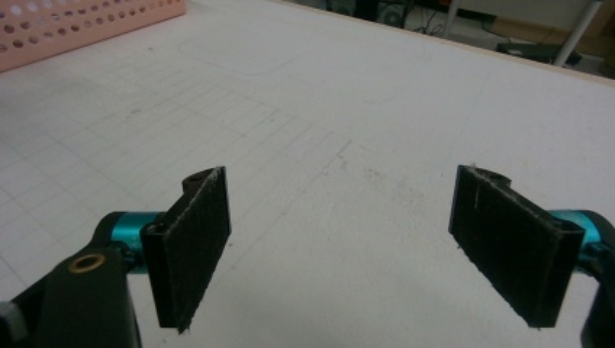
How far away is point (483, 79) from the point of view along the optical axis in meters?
0.35

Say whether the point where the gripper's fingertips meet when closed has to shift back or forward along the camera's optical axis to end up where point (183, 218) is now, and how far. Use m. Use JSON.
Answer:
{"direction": "back", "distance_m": 0.041}

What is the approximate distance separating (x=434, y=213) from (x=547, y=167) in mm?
116

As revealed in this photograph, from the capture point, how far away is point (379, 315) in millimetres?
161

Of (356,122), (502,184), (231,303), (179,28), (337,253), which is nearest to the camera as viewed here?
(502,184)

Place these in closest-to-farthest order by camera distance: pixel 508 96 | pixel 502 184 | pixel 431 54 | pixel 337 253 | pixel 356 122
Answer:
1. pixel 502 184
2. pixel 337 253
3. pixel 356 122
4. pixel 508 96
5. pixel 431 54

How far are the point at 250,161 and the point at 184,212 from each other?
6.75 inches

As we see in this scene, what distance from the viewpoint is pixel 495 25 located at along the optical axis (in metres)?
2.07

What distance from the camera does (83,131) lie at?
266 millimetres

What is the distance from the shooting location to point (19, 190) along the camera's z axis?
0.708 feet

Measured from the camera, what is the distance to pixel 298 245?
189mm

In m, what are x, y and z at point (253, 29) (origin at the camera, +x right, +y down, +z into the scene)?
(-0.075, -0.206, 0.445)

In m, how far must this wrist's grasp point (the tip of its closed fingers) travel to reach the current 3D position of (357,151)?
0.15

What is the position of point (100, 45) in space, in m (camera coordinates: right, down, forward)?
(-0.258, -0.162, 0.392)

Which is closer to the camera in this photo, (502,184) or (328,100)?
(502,184)

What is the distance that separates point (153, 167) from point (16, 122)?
0.15 m

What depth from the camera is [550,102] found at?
0.32 m

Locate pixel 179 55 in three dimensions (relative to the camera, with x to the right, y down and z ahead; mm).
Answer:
(-154, -144, 379)

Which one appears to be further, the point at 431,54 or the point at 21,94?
the point at 431,54

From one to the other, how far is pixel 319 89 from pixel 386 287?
0.712 ft

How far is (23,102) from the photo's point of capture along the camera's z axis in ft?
0.97

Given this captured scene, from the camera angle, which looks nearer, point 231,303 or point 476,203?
point 476,203

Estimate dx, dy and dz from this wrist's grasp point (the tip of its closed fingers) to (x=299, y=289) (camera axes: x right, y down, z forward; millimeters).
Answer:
(-13, 54, 57)

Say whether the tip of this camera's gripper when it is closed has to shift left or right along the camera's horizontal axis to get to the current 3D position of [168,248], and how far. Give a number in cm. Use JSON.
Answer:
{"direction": "left", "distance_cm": 3.7}

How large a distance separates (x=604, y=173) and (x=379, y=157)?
0.575ft

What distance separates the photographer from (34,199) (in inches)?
8.28

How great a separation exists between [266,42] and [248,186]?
26.1 centimetres
